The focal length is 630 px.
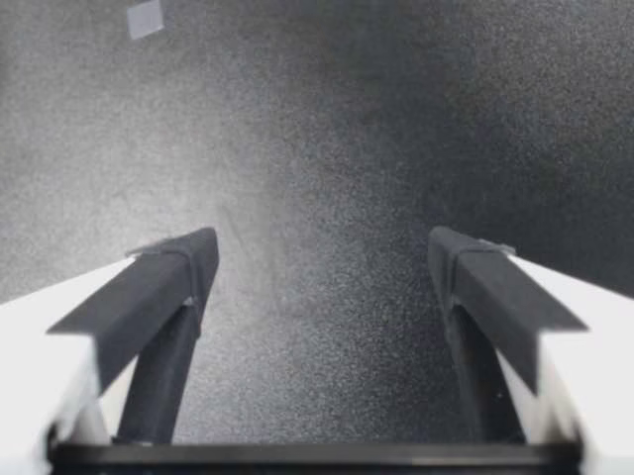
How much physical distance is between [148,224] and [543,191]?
0.185 meters

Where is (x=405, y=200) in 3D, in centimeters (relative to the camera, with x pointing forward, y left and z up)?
(28.2, -4.1, 2.1)

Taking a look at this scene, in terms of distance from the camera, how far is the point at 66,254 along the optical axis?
0.320 m

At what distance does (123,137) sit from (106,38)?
0.188 ft

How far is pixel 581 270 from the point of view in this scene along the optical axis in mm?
259

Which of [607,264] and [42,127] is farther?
[42,127]

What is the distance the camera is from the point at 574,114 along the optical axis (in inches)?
10.62

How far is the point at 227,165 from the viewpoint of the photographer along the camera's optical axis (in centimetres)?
30.6

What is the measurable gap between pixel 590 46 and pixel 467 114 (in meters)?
0.059

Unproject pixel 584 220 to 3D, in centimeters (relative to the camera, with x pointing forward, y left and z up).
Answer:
(26.2, -11.3, 1.1)

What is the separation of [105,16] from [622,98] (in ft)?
0.850

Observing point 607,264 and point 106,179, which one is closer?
point 607,264

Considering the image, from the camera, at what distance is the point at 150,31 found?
0.328m

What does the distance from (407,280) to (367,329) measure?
1.09 inches

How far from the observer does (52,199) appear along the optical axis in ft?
1.075

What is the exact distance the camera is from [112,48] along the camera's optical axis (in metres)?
0.333

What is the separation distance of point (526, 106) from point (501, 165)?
0.028 meters

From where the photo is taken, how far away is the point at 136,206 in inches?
12.40

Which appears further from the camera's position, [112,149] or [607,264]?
[112,149]

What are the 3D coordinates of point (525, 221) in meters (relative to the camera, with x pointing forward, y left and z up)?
(0.268, -0.090, 0.011)

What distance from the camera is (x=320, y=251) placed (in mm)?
288
